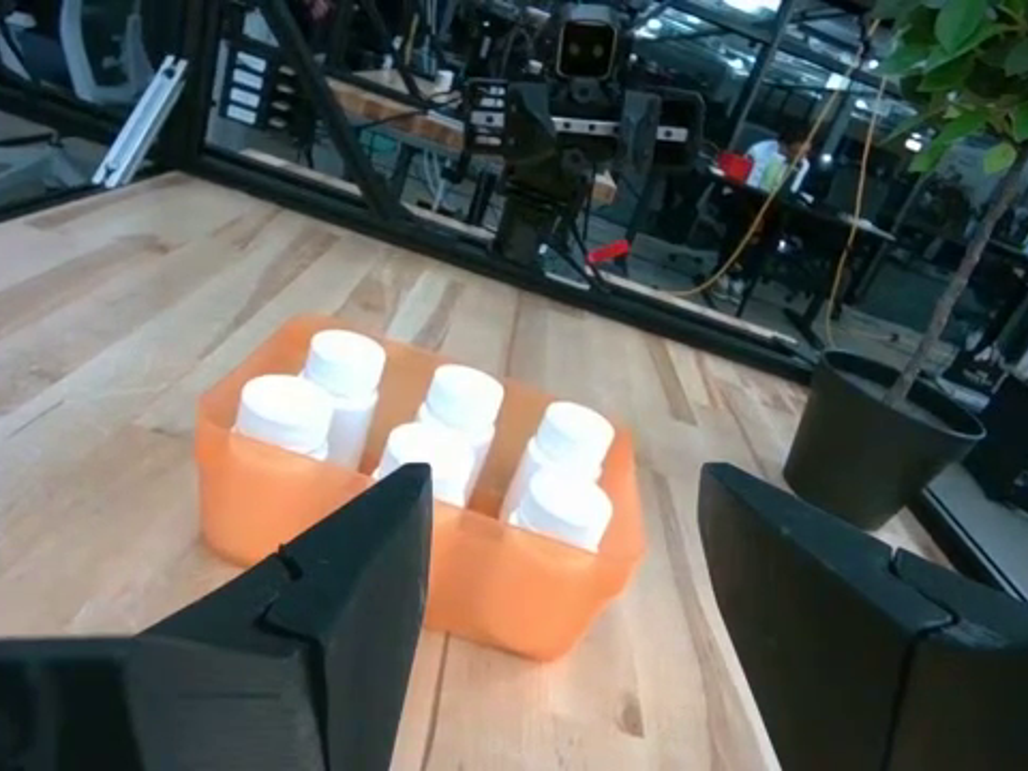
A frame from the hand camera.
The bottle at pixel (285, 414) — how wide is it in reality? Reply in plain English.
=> Close to 3.4 cm.
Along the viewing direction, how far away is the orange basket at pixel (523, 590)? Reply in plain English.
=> Looks like 27.2 cm.
